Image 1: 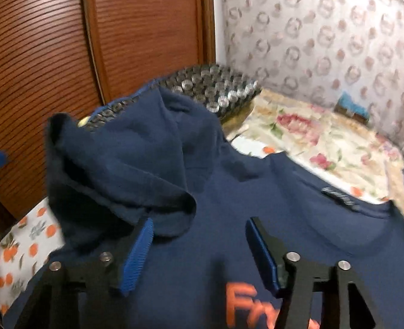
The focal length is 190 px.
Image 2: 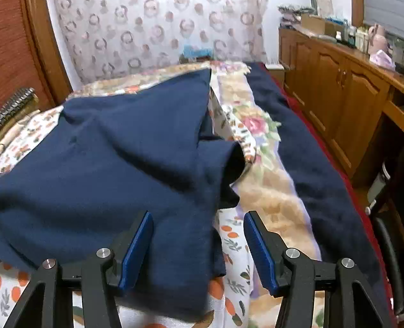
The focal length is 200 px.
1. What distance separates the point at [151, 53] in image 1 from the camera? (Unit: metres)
0.82 m
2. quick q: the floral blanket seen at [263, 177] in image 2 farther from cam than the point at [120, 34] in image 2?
no
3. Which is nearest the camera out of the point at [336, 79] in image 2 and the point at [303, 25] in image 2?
the point at [336, 79] in image 2
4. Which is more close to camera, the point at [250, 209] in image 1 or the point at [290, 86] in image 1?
the point at [250, 209] in image 1
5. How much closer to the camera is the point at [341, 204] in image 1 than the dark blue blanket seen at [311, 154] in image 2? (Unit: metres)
0.32 m
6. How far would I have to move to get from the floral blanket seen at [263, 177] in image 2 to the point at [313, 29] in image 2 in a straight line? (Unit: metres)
1.54 m
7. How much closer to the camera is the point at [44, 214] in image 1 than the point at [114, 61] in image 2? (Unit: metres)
1.69 m
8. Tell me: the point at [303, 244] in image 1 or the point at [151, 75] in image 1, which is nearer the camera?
the point at [303, 244] in image 1
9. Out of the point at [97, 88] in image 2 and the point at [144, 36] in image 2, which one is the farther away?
the point at [144, 36] in image 2
